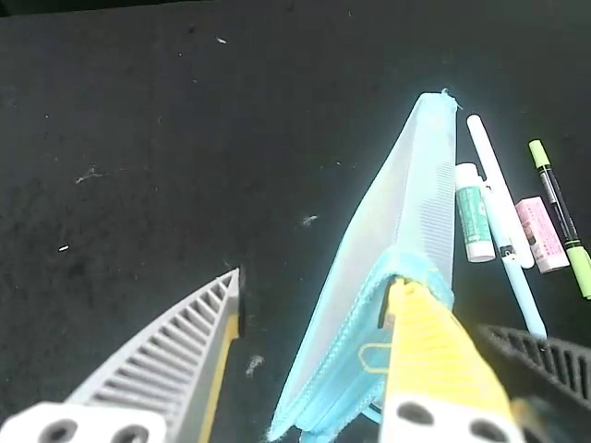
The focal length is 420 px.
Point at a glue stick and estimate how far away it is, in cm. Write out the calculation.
Position in the image: (471, 205)
Endpoints: (464, 163), (482, 261)
Size in the image = √((482 − 464)² + (261 − 163)²) = 100 px
True size ≈ 7.5 cm
Distance from the camera = focal length × true size ÷ size in the image = 420 × 7.5 ÷ 100 = 31.5 cm
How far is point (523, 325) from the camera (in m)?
0.284
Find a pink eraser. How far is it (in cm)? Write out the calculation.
Position in the image: (545, 244)
Endpoints: (527, 199), (555, 270)
Size in the image = √((555 − 527)² + (270 − 199)²) = 76 px
True size ≈ 5.3 cm
Distance from the camera = focal length × true size ÷ size in the image = 420 × 5.3 ÷ 76 = 29.3 cm
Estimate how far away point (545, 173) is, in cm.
32.0
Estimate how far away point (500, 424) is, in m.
0.071
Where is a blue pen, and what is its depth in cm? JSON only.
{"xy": [524, 295], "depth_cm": 28.3}
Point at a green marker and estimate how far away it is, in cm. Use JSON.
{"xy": [579, 258], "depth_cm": 28.8}
